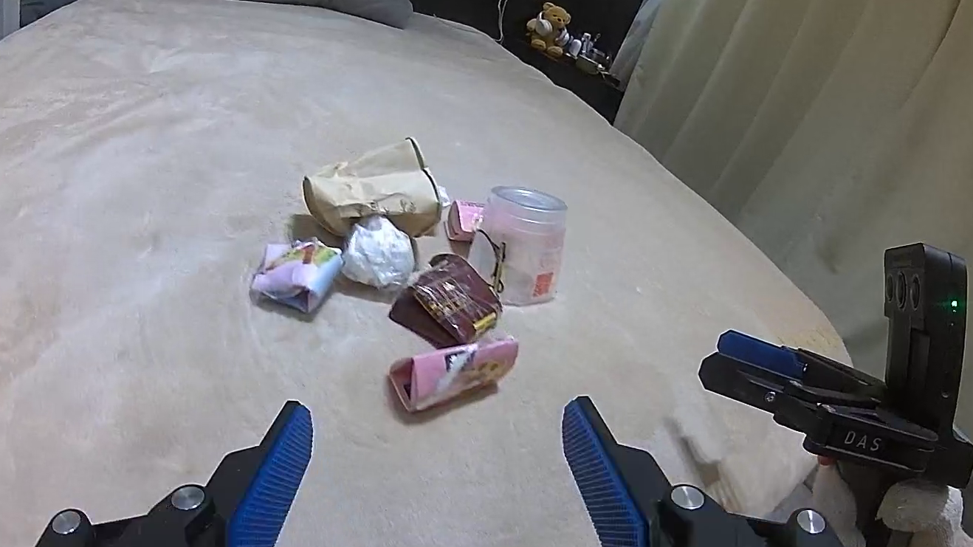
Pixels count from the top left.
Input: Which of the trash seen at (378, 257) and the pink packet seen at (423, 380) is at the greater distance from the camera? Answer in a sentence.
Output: Checking the trash seen at (378, 257) against the pink packet seen at (423, 380), the farther from the camera turns out to be the trash.
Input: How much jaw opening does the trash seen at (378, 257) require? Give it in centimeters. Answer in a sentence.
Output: The true width of the trash seen at (378, 257) is 4.5 cm.
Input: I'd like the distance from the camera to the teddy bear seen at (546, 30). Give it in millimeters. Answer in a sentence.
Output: The range from the camera to the teddy bear seen at (546, 30) is 1820 mm.
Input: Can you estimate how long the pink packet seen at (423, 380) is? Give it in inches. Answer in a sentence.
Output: The longest side of the pink packet seen at (423, 380) is approximately 2.7 in.
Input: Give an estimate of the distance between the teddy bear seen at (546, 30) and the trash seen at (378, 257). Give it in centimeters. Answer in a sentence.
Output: The teddy bear seen at (546, 30) and the trash seen at (378, 257) are 202.2 cm apart.
